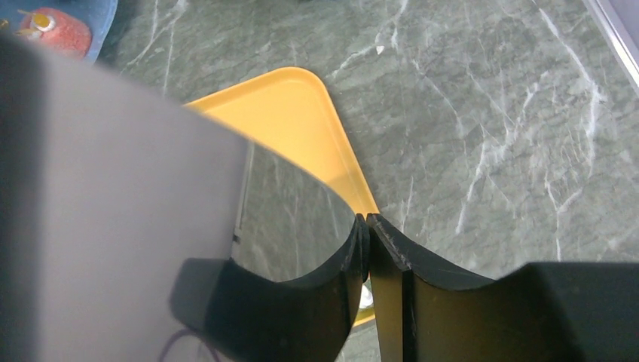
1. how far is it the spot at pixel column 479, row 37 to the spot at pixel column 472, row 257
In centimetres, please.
Roughly 20.0 centimetres.
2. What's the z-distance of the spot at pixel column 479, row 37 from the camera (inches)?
Roughly 11.9 inches.
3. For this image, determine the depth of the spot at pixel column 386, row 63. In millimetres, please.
Roughly 301 millimetres.
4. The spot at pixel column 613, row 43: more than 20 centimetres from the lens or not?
Yes.
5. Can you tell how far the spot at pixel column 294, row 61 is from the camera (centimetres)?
Roughly 30.7 centimetres.
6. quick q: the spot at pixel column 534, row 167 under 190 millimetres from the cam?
No.
